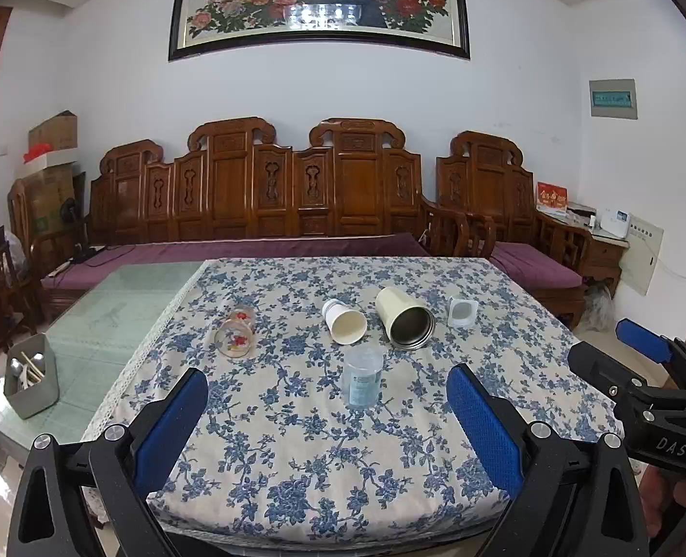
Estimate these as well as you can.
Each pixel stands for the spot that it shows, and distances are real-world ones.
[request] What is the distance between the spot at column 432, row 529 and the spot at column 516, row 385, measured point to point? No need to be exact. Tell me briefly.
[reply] Just about 0.3 m.
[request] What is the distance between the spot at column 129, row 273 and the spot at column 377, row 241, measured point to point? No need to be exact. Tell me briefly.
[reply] Just about 1.1 m.
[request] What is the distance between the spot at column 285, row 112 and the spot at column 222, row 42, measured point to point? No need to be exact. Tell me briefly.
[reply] Just about 0.6 m.
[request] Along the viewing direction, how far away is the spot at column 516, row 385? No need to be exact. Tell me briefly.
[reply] It's roughly 0.4 m from the lens.
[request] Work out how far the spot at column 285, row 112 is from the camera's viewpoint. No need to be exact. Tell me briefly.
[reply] 1.4 m or so.
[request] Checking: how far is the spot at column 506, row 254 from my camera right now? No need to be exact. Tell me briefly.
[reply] That's 1.3 m.
